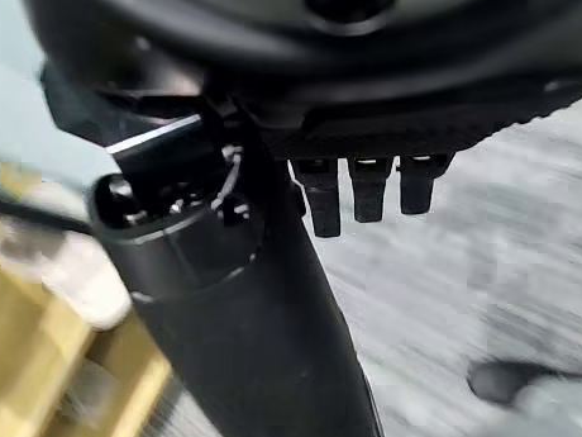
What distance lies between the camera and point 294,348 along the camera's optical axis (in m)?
0.067

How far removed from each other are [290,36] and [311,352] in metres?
0.051

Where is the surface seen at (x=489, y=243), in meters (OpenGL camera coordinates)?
(0.296, -0.037, -0.551)

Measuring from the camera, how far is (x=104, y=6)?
0.046 metres

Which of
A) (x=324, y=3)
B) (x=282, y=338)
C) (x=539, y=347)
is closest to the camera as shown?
(x=324, y=3)

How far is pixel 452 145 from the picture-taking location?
0.226ft

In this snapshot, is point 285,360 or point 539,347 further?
point 539,347

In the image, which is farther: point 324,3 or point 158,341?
point 158,341

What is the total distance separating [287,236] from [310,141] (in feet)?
0.053

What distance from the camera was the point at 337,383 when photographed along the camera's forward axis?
0.074m

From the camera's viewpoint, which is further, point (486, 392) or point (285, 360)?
point (486, 392)

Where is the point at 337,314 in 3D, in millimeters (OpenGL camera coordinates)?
(9, -20, -76)

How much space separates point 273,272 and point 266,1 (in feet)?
0.123

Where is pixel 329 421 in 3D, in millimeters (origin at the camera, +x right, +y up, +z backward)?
(8, -42, -75)

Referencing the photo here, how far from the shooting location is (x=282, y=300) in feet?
0.212

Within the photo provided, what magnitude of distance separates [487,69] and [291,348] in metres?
0.052

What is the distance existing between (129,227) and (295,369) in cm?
3.7

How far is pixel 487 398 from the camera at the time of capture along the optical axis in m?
0.479

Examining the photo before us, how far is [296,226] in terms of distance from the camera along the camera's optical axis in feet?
0.224

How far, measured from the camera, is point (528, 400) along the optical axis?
45.3 centimetres

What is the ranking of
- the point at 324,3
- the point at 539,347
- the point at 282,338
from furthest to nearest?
the point at 539,347, the point at 282,338, the point at 324,3

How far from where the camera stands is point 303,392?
0.232ft

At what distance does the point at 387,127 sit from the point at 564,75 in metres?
0.024
